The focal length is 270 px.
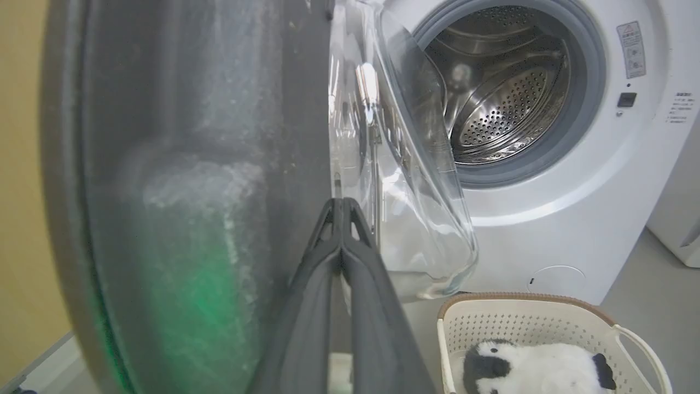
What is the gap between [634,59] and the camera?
36.6 cm

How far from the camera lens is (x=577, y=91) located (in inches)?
16.44

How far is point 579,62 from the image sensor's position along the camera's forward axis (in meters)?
0.395

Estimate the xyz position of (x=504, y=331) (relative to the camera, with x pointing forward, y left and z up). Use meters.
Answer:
(0.514, -0.312, -0.281)

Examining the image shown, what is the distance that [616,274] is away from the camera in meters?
0.523

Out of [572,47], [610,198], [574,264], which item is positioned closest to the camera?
[572,47]

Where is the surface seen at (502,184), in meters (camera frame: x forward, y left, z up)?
(0.512, -0.302, 0.011)

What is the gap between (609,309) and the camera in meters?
0.585

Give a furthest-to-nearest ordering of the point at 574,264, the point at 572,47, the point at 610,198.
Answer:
the point at 574,264 > the point at 610,198 > the point at 572,47

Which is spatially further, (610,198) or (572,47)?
(610,198)

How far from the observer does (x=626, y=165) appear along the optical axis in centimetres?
42.0

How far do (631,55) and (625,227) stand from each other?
0.305 m

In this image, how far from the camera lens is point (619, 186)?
17.30 inches

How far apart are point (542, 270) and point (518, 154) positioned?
0.878 feet

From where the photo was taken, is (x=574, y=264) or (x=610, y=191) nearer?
(x=610, y=191)

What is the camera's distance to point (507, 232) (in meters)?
0.536

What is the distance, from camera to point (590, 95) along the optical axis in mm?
404

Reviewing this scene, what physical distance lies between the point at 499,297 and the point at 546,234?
160mm

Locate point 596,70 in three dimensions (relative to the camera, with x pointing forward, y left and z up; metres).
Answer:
(0.385, -0.382, 0.182)

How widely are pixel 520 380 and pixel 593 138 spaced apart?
0.414 m

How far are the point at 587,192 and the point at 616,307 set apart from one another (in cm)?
36.5

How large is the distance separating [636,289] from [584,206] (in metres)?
0.394

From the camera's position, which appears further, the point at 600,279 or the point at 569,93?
the point at 600,279
